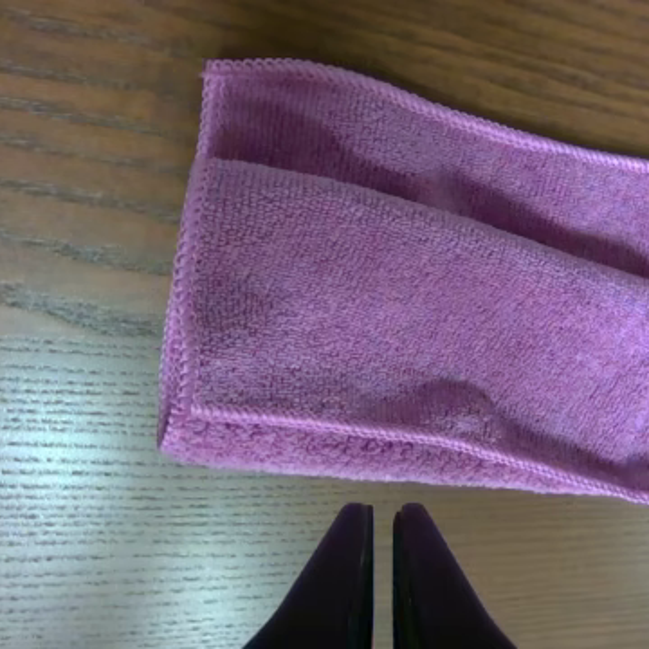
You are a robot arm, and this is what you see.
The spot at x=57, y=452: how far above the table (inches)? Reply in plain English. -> It's 0.0 inches up.
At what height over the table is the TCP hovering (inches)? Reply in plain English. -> I'd estimate 4.0 inches.
